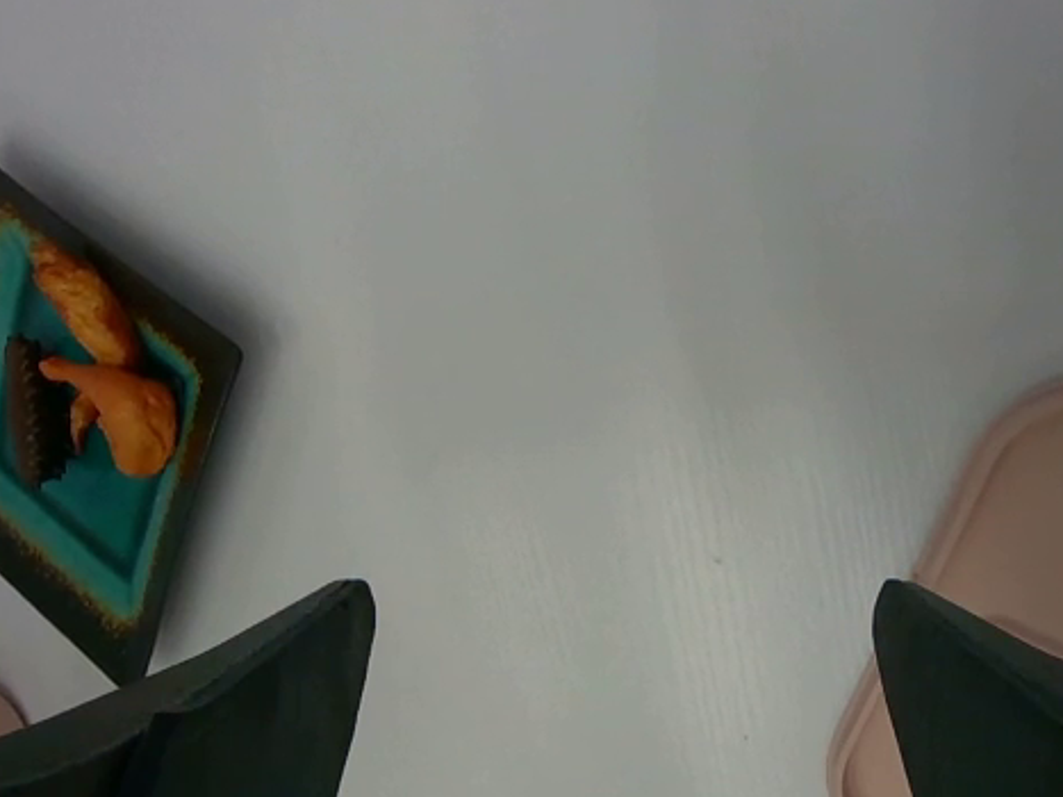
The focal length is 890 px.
Question: Find the distance between the food at x=37, y=404 and the camera. Answer in centimeters.
Answer: About 43.1 cm.

Question: Tell me if the food at x=37, y=404 would slide into a 4 cm opening without touching the sides. True or false?
Answer: true

